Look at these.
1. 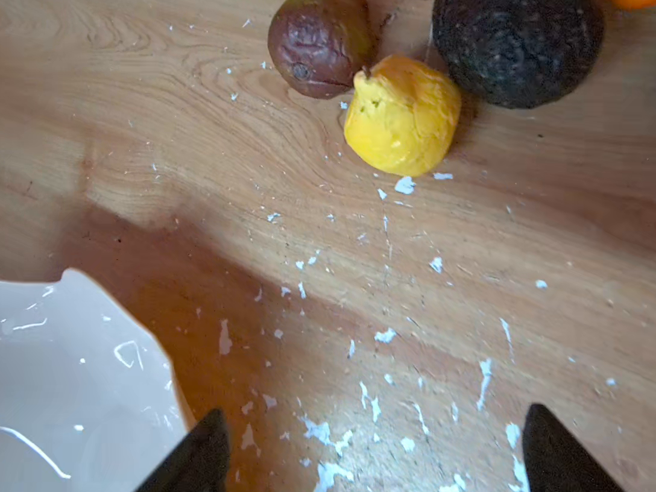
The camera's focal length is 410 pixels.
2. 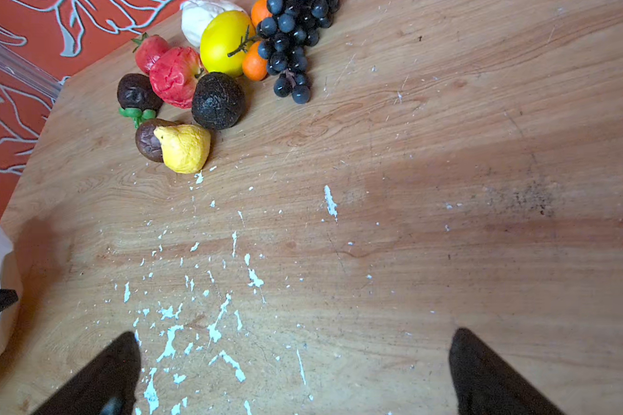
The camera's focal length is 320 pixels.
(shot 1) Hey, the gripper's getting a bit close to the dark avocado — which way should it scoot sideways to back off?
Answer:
left
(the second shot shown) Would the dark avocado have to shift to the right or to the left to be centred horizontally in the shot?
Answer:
right
